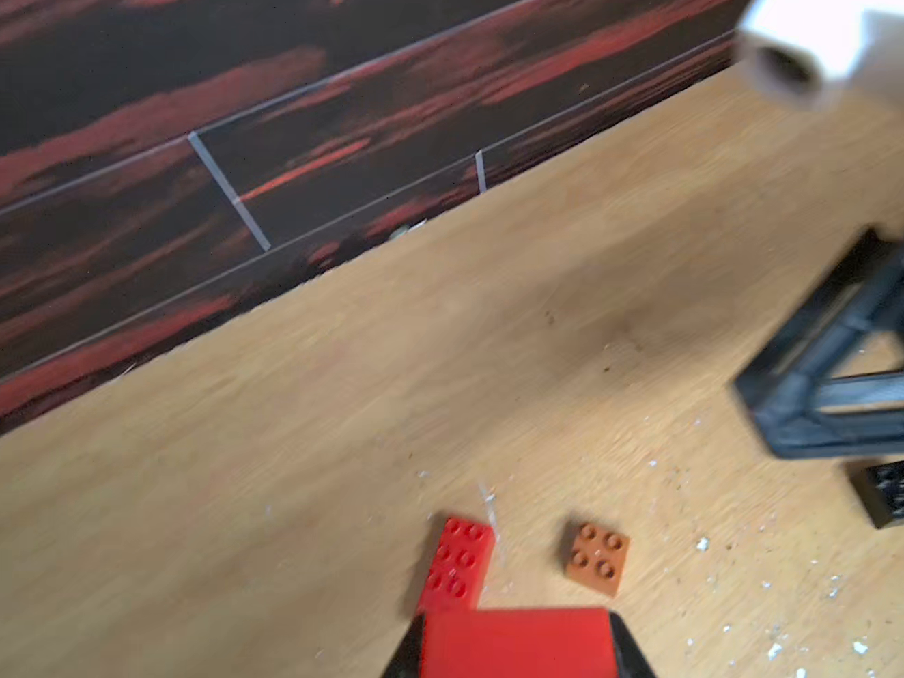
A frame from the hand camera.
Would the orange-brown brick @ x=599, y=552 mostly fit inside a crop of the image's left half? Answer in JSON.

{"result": "no"}

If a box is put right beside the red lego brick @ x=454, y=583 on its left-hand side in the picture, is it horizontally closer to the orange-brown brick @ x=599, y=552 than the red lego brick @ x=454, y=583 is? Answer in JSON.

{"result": "no"}

